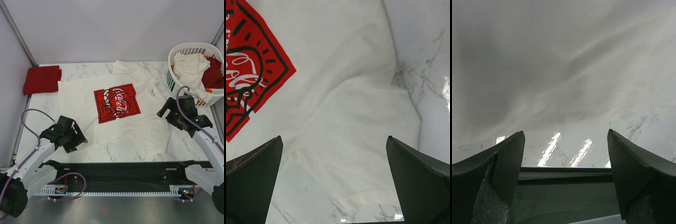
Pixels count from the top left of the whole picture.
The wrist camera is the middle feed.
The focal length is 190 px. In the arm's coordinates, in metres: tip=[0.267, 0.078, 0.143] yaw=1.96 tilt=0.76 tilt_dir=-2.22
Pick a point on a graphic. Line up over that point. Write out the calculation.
Graphic: pixel (236, 71)
Where the gripper would land: (375, 110)
Gap right in the image ≈ -0.258 m
Gap up in the image ≈ 0.056 m
Image right, in the arm's axes = (cos(yaw), sin(yaw)) = (cos(1.96), sin(1.96)) = (-0.379, 0.925)
Image up, in the arm's axes = (-sin(yaw), cos(yaw)) = (-0.925, -0.379)
Move = gap right * image right + gap up * image up = -0.258 * (-0.379, 0.925) + 0.056 * (-0.925, -0.379) = (0.046, -0.260) m
Target = tip + move = (0.267, 0.078) + (0.046, -0.260) = (0.313, -0.182) m
Length of the move = sqrt(0.046^2 + (-0.260)^2) = 0.264 m
Already lined up (within 0.02 m)? 0.264 >= 0.02, so no
